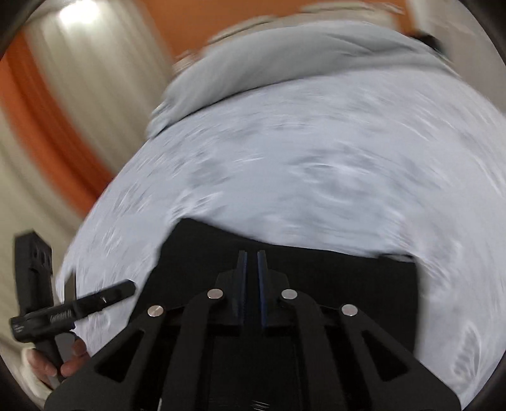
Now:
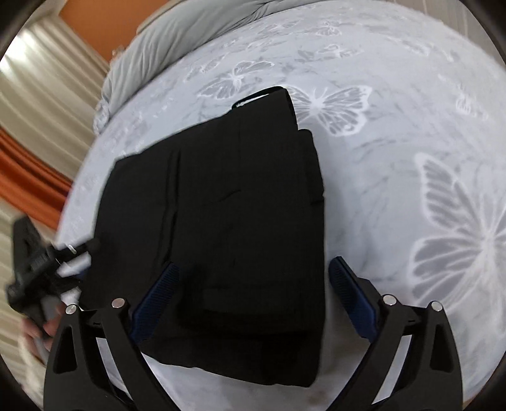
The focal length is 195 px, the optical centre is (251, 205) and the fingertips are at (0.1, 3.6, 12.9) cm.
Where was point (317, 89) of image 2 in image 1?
[424, 234]
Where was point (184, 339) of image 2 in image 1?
out of view
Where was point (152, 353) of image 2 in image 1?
out of view
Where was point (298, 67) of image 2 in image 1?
[408, 188]
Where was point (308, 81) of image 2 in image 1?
[420, 219]
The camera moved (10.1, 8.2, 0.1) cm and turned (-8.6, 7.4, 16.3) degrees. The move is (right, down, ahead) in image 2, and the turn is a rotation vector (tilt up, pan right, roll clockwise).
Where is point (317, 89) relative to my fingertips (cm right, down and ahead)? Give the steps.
Match in image 1: (424, 234)
Lens distortion: too large to triangulate
Estimated depth ≈ 17.6 cm
Right of the camera ≈ 7.1 cm
Down from the camera ≈ -12.5 cm
From the fingertips = (right, down, depth) - fingertips = (7.1, -12.5, 17.6) - (0.1, 3.6, 12.9) = (7.0, -16.1, 4.7) cm
Between the fingers? no
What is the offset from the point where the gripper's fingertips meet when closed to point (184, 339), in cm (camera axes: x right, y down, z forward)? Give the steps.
Match in image 1: out of view, so can't triangulate
Estimated depth ≈ 11.1 cm
Right of the camera ≈ -4.9 cm
Down from the camera ≈ 9.7 cm
From the fingertips = (right, down, depth) - fingertips = (-4.9, 9.7, 11.1) - (0.1, 3.6, 12.9) = (-5.0, 6.1, -1.8) cm
Between the fingers? no
